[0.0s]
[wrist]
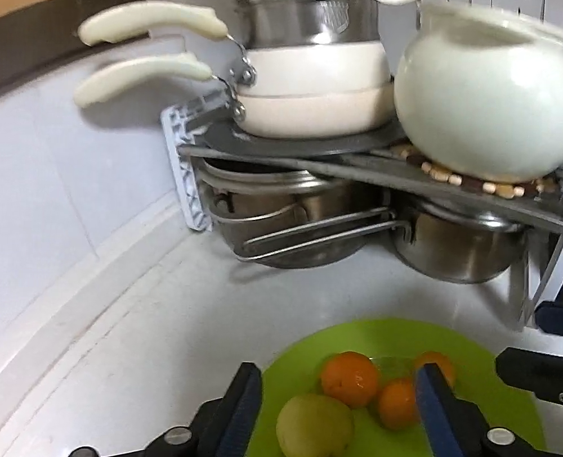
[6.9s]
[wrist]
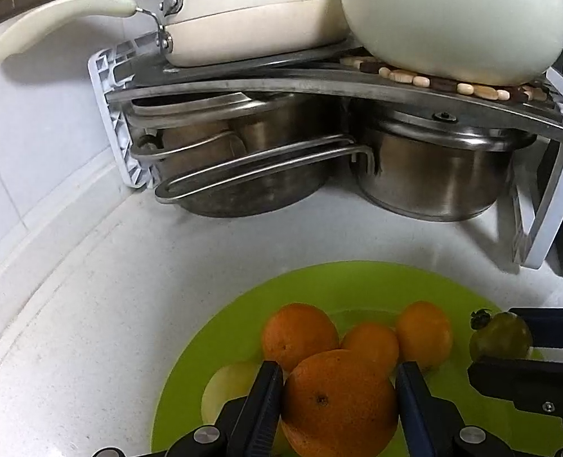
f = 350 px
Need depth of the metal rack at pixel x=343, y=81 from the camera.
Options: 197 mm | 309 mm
197 mm
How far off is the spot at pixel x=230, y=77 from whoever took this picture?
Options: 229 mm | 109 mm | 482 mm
229 mm
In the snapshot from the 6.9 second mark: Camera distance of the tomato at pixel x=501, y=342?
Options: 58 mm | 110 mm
110 mm
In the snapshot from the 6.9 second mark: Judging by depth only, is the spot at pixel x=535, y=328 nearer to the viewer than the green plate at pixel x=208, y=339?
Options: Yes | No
Yes
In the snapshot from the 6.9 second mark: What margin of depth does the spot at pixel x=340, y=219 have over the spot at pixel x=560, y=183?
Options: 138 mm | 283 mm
138 mm
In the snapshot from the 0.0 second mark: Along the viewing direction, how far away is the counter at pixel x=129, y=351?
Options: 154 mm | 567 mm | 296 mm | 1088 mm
296 mm
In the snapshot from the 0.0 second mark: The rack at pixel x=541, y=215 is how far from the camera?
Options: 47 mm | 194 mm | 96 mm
194 mm
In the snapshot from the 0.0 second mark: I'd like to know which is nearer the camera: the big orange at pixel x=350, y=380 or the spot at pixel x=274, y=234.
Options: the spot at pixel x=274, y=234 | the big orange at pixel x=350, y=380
the big orange at pixel x=350, y=380
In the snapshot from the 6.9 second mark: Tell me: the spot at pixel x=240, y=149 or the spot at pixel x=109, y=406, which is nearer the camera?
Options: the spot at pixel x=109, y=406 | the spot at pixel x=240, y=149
the spot at pixel x=109, y=406
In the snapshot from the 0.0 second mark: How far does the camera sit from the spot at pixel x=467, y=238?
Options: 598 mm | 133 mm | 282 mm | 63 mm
282 mm
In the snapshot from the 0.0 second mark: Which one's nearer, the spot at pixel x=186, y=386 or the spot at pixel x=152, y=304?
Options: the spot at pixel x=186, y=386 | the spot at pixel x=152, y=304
the spot at pixel x=186, y=386
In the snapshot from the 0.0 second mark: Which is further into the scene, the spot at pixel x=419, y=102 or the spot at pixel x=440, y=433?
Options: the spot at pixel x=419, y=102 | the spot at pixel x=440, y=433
the spot at pixel x=419, y=102
